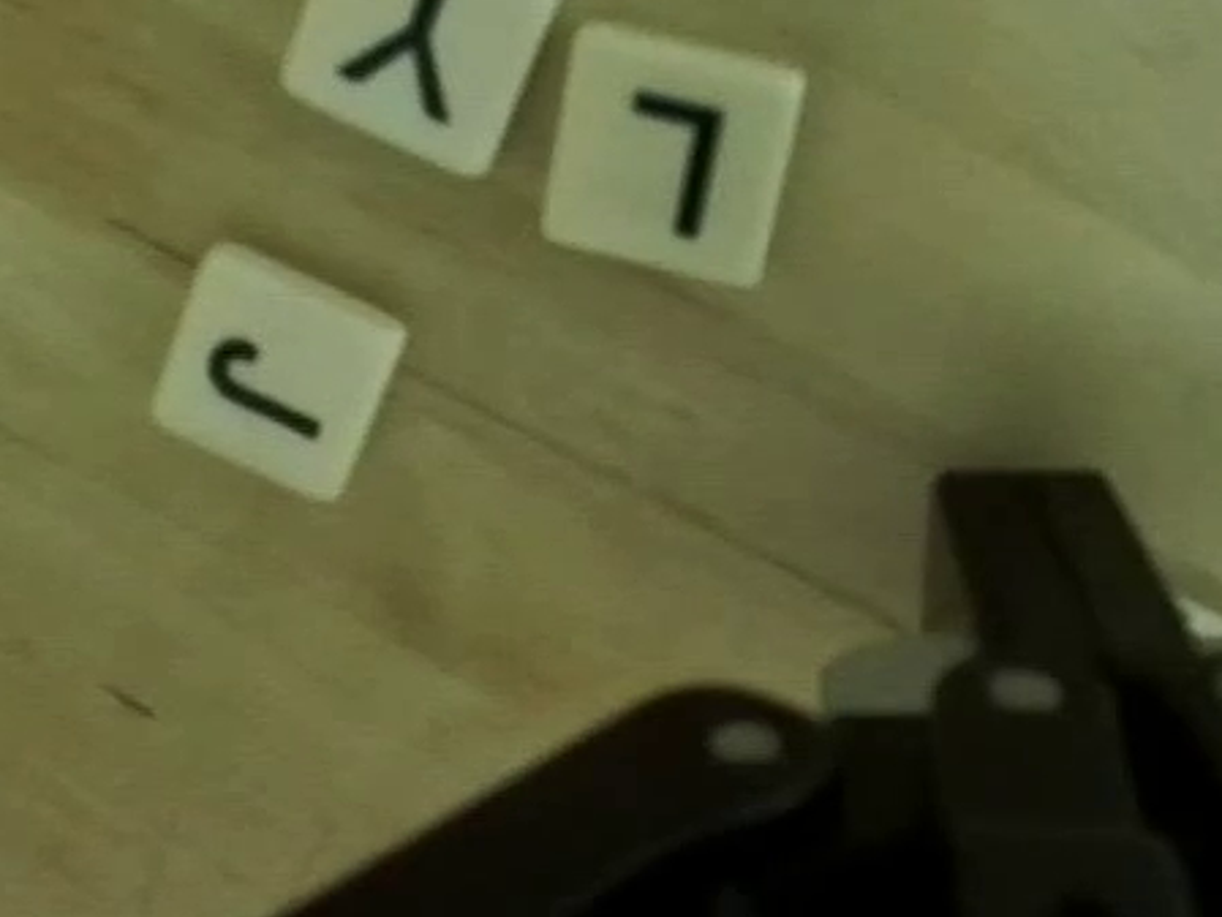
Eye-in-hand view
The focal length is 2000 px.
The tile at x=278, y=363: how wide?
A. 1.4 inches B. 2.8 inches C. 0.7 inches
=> C
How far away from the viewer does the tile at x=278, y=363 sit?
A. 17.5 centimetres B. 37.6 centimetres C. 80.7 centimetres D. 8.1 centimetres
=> A
